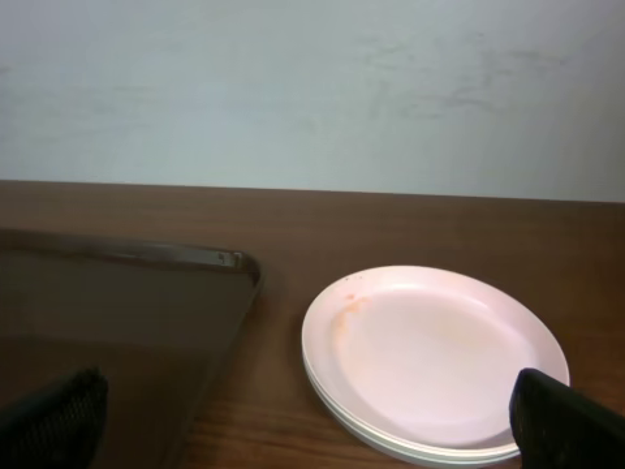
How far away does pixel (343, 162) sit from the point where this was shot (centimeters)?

60.9 cm.

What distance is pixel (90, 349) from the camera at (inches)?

13.6 in, roughly.

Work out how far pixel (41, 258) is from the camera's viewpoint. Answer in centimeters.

Close to 46.7 cm.

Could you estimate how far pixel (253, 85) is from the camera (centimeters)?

Estimated at 57.1 cm.

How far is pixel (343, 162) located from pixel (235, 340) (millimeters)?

Close to 340 mm.

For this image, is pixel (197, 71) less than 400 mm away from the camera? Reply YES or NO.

NO

